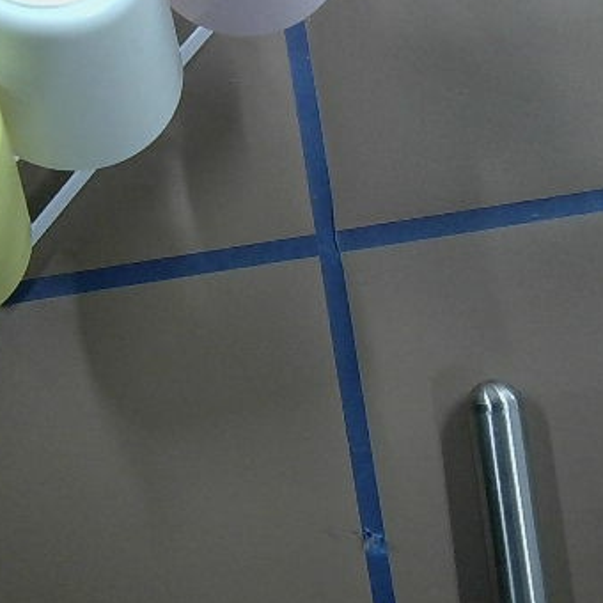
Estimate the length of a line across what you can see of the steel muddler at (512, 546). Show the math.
Real size ≈ 1.9 cm
Endpoints: (495, 549), (539, 543)
Size in pixels = √((539 - 495)² + (549 - 543)²) = 44 px
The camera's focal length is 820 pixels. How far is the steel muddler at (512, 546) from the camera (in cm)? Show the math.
Depth = focal length · real size / size in pixels = 820 · 1.9 / 44 = 35.4 cm
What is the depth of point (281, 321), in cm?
36.7
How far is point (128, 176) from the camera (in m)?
0.370
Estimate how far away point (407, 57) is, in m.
0.368
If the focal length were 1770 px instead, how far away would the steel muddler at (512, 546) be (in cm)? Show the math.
Depth = focal length · real size / size in pixels = 1770 · 1.9 / 44 = 76.4 cm
